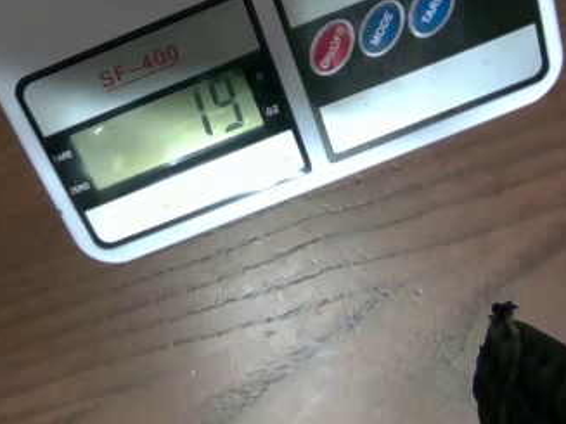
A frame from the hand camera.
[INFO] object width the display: 1.8 centimetres
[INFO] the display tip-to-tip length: 5.0 centimetres
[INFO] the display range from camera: 15.6 centimetres
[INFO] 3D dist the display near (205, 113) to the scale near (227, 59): 1.6 centimetres
